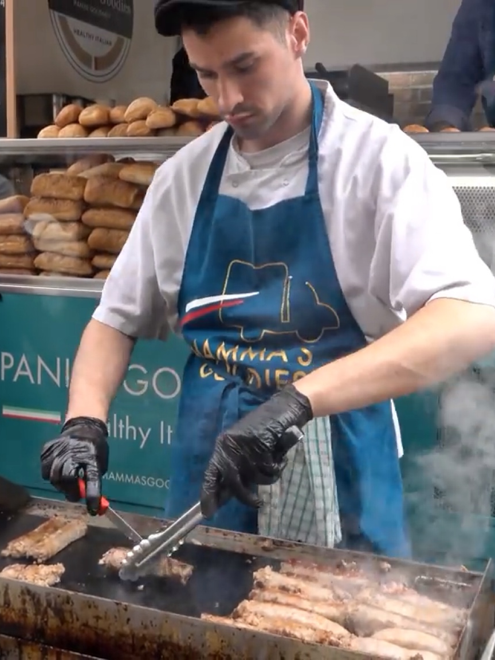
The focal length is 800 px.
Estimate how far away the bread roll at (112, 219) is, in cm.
329.9
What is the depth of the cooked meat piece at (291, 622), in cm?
145.6
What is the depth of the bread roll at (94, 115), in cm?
334.2
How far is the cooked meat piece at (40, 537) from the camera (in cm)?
186.1
